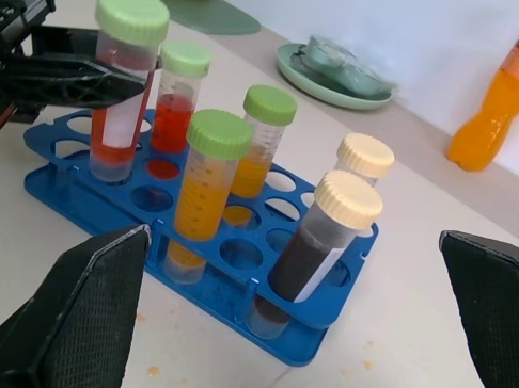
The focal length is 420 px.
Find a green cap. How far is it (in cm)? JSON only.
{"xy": [134, 16], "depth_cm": 20.1}
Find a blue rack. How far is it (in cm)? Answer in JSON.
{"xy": [240, 256], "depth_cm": 27.4}
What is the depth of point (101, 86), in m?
0.22
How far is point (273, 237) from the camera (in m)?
0.29
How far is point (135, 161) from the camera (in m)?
0.30
